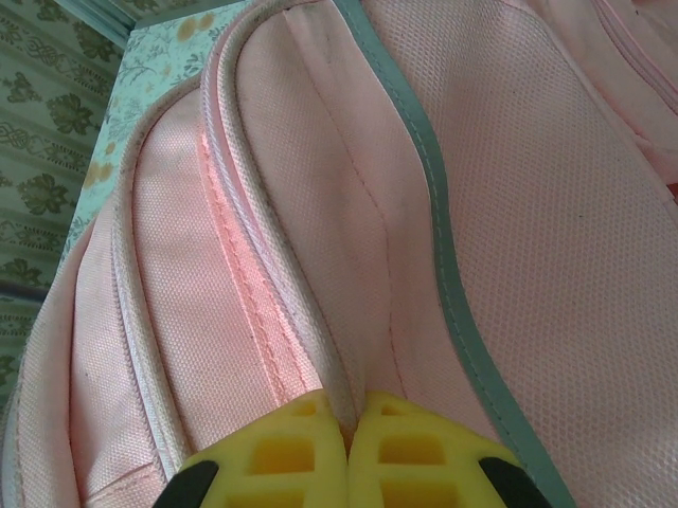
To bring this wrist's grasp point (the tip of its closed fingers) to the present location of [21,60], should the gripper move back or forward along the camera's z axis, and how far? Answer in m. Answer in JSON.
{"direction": "forward", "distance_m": 0.522}

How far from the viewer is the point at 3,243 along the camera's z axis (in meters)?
0.622

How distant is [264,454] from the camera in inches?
2.70

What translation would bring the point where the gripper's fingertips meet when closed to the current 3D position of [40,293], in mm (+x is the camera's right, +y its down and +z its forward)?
(-495, 30, 577)

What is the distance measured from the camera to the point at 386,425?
0.073 m

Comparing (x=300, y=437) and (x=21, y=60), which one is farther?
(x=21, y=60)

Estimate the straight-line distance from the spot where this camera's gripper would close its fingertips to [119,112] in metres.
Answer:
0.696

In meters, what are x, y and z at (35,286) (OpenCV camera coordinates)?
(-0.498, 0.053, 0.664)

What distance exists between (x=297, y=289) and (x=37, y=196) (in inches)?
29.39

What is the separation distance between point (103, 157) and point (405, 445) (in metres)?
0.701

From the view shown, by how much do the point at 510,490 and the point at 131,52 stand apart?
793 millimetres

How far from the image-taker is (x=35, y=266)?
661mm

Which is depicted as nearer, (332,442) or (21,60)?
(332,442)

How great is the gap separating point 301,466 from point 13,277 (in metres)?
0.760

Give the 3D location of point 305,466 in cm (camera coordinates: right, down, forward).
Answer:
(-0.6, 3.6, 7.0)

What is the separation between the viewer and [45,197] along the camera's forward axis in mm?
662

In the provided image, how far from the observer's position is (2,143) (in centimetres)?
60.7

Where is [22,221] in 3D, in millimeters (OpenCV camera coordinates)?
(-500, -50, 640)

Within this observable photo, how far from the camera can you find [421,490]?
0.191 feet

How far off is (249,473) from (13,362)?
0.792 meters

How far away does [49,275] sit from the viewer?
0.681m

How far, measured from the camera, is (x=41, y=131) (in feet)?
2.124

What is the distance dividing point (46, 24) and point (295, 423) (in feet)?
2.683
